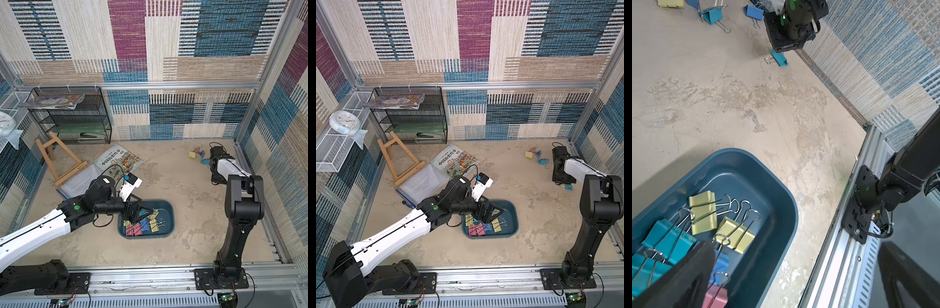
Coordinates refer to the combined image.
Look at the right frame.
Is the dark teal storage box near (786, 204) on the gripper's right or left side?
left
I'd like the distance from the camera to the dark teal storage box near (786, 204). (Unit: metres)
0.290
